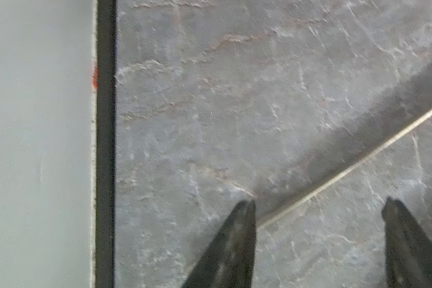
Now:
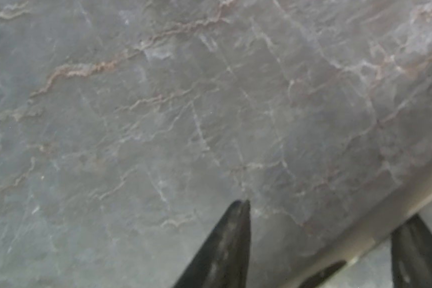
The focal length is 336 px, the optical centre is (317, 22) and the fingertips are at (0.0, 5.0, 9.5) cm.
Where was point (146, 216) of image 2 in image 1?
[263, 124]
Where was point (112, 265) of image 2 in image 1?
[236, 152]
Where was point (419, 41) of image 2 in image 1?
[425, 41]
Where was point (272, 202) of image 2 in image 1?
[337, 121]
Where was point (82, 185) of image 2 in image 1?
[227, 103]
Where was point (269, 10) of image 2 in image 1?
[348, 17]
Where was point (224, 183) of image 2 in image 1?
[311, 108]
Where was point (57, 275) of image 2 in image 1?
[200, 157]
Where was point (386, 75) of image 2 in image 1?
[407, 57]
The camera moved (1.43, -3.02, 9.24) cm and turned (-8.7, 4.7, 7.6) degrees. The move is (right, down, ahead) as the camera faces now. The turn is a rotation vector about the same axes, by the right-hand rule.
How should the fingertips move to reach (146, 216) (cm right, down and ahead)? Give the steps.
Match in image 1: (263, 124)
Lens distortion: small
Corrected for the turn = (263, 124) rotated by (8.7, -4.7, -7.6) degrees = (247, 79)
Shift in y = 79 − 216 = -137 px
Pixels from centre = 79 − 22 = 57 px
Depth = (focal length × move down − pixels from centre × move ahead) / shift = (336 × (-3.02) − 57 × 9.24) / (-137) = (-1014.72 − 526.68) / (-137) = -1541.4 / (-137) = 11.3 cm
Right of the camera ≈ -5.8 cm
Down from the camera ≈ 6.2 cm
Offset = (right, down, depth) − fingertips = (-5.8, 6.2, 11.3) − (0.0, 5.0, 9.5) = (-5.8, 1.2, 1.8) cm
Between the fingers? no
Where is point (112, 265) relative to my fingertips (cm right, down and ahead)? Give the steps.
Match in image 1: (236, 152)
Lens distortion: small
Corrected for the turn = (236, 152) rotated by (8.7, -4.7, -7.6) degrees = (225, 109)
Shift in y = 109 − 265 = -156 px
Pixels from centre = 109 − 22 = 87 px
Depth = (focal length × move down − pixels from centre × move ahead) / shift = (336 × (-3.02) − 87 × 9.24) / (-156) = (-1014.72 − 803.88) / (-156) = -1818.6 / (-156) = 11.7 cm
Right of the camera ≈ -7.2 cm
Down from the camera ≈ 8.0 cm
Offset = (right, down, depth) − fingertips = (-7.2, 8.0, 11.7) − (0.0, 5.0, 9.5) = (-7.2, 3.0, 2.2) cm
Between the fingers? no
